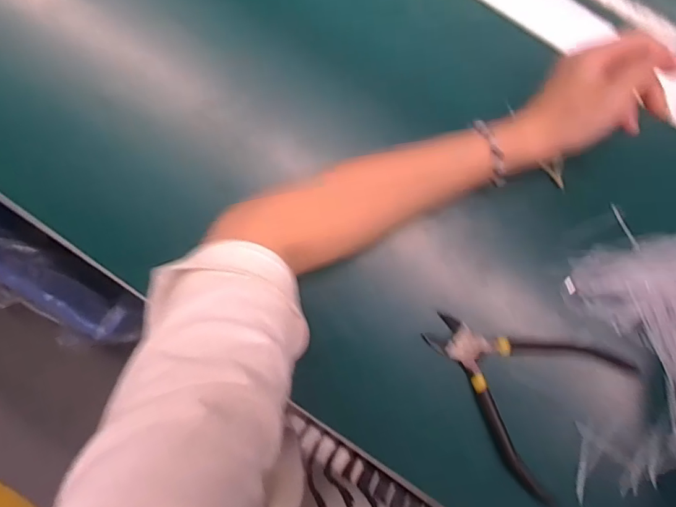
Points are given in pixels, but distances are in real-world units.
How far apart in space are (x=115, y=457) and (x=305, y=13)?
61.8cm

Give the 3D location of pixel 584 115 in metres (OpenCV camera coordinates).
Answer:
(0.162, -0.091, 0.308)

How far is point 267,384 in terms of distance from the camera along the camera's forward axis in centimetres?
23.1

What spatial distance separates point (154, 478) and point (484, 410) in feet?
0.830

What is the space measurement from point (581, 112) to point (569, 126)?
1.1 cm

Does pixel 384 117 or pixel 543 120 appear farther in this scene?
pixel 384 117

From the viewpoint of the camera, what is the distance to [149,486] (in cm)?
16.5

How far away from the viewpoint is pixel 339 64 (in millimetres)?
674

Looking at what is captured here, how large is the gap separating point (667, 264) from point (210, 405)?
0.351 metres

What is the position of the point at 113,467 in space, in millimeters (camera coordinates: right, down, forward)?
(-79, 76, 170)

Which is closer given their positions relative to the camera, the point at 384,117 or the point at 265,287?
the point at 265,287

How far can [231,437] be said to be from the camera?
0.642 feet

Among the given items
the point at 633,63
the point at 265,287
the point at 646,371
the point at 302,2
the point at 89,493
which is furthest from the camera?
the point at 302,2

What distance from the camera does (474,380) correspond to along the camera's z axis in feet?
1.143

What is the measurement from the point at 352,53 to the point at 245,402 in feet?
1.831

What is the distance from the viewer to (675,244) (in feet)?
1.185

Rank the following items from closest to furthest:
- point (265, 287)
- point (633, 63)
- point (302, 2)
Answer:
point (265, 287)
point (633, 63)
point (302, 2)

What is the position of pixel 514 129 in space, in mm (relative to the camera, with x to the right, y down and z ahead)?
(121, -85, 323)

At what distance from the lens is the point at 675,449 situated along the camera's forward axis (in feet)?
1.150

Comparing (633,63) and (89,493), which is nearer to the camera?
(89,493)

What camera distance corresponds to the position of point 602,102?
12.01 inches

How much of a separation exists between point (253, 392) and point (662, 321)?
319 millimetres

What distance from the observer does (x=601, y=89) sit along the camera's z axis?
0.302 meters
